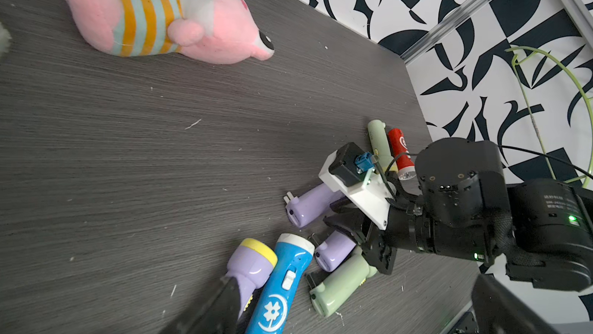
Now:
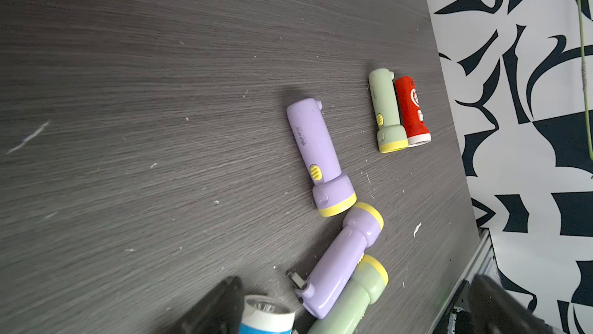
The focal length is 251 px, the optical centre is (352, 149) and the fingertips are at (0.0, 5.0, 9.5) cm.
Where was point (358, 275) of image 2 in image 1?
[359, 250]
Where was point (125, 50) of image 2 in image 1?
[234, 93]
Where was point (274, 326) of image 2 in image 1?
[301, 245]
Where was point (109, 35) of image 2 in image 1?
[228, 86]
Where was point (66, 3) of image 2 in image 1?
[214, 71]
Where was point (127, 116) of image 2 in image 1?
[231, 123]
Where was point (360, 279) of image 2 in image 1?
[360, 253]
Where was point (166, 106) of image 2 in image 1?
[248, 121]
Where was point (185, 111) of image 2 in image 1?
[257, 126]
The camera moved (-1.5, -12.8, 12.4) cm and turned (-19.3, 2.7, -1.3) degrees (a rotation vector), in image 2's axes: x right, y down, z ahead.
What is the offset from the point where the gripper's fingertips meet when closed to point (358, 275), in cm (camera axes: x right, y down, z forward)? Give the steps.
Same point in image 1: (359, 250)
Lens distortion: small
Corrected for the turn = (359, 250) rotated by (19.3, -2.7, 1.3) degrees = (346, 160)
Disparity in y = 160 − 275 = -115 px
Pixels from centre = 160 − 149 = 11 px
Depth = (focal length × move down − pixels from centre × move ahead) / disparity = (251 × (-12.8) − 11 × 12.4) / (-115) = (-3212.8 − 136.4) / (-115) = -3349.2 / (-115) = 29.1 cm
Right of the camera ≈ 0.7 cm
Down from the camera ≈ 13.7 cm
From the fingertips = (right, down, depth) − fingertips = (0.7, 13.7, 29.1) − (0.0, 5.0, 9.5) = (0.7, 8.7, 19.6) cm
Between the fingers? no
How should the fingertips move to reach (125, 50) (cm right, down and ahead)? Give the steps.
Same point in image 1: (234, 93)
Lens distortion: small
Corrected for the turn = (234, 93) rotated by (19.3, -2.7, 1.3) degrees = (202, -14)
Disparity in x = 202 − 125 = 77 px
Pixels from centre = 202 − 352 = -150 px
Depth = (focal length × move right − pixels from centre × move ahead) / disparity = (251 × (-1.5) − (-150) × 12.4) / 77 = (-376.5 − (-1860)) / 77 = 1483.5 / 77 = 19.3 cm
Right of the camera ≈ -17.5 cm
Down from the camera ≈ -7.1 cm
From the fingertips = (right, down, depth) − fingertips = (-17.5, -7.1, 19.3) − (0.0, 5.0, 9.5) = (-17.5, -12.1, 9.8) cm
Between the fingers? no
